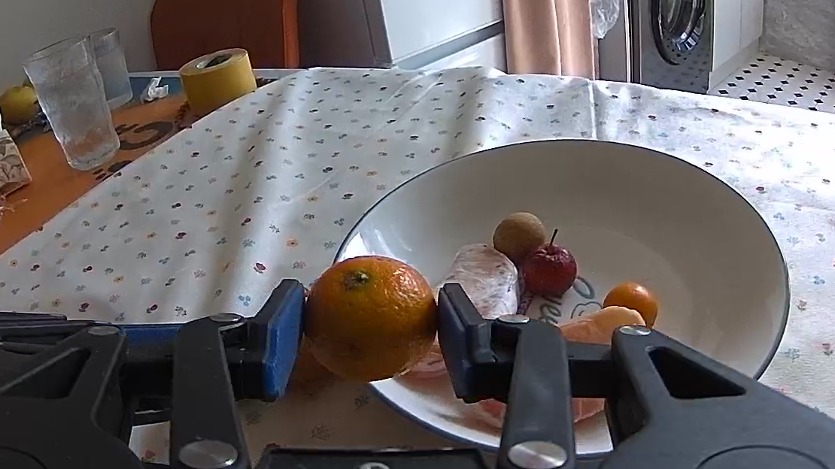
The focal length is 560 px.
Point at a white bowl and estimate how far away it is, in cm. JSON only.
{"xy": [648, 217], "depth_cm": 26.9}
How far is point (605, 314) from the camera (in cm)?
19.3
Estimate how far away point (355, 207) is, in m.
0.36
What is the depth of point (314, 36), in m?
1.22
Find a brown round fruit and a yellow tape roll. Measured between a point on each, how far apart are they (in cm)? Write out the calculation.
Brown round fruit: at (522, 231), depth ≈ 27.0 cm
Yellow tape roll: at (213, 81), depth ≈ 56.8 cm
Difference in the image plane ≈ 26.9 cm
Depth difference = 56.8 − 27.0 = 29.8 cm
Total distance = √(difference in the image plane² + depth difference²) = √(26.9² + 29.8²) = 40.1 cm
